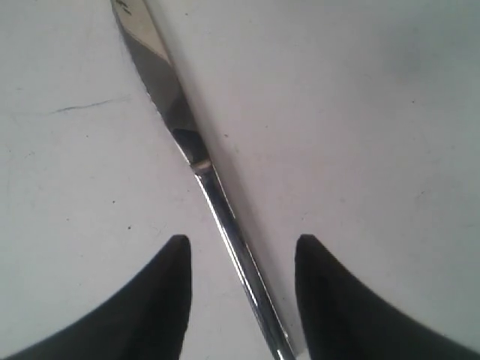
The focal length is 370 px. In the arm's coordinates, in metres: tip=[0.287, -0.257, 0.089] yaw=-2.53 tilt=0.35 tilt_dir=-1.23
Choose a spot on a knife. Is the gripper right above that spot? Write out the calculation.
Knife: pixel (188, 142)
Where the gripper would land: (230, 224)
Error right in the picture ≈ -0.019 m
Error up in the picture ≈ 0.040 m
Picture right, in the arm's axes = (cos(yaw), sin(yaw)) = (cos(-2.53), sin(-2.53)) = (-0.819, -0.574)
Picture up, in the arm's axes = (-sin(yaw), cos(yaw)) = (0.574, -0.819)
Move = error right × picture right + error up × picture up = -0.019 × (-0.819, -0.574) + 0.040 × (0.574, -0.819) = (0.039, -0.022) m
Goal = tip + move = (0.287, -0.257) + (0.039, -0.022) = (0.326, -0.279) m
Length of the move = √(0.039² + (-0.022)²) = 0.045 m
Lined up (within 0.02 m)? 0.045 ≥ 0.02, so no
